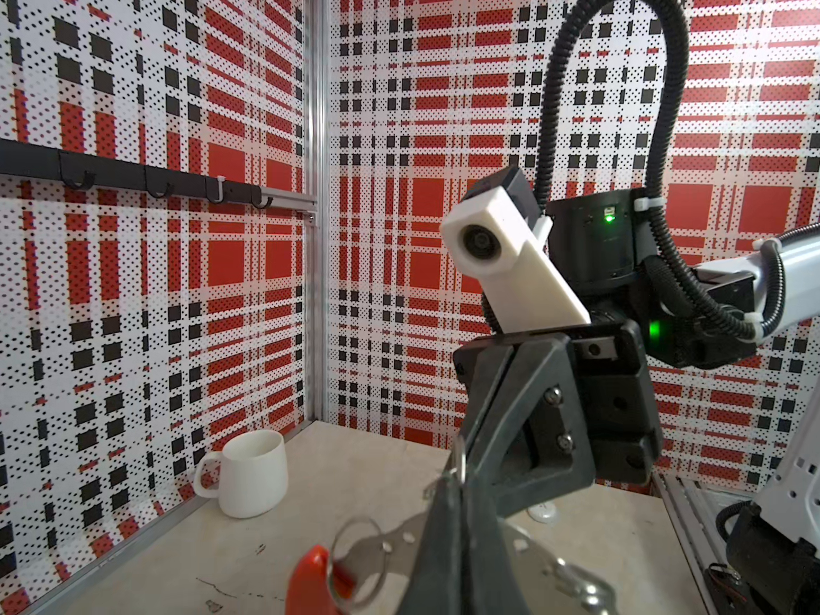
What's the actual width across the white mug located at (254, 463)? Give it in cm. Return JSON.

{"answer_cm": 14.1}

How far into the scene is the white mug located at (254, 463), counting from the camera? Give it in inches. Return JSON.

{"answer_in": 20.3}

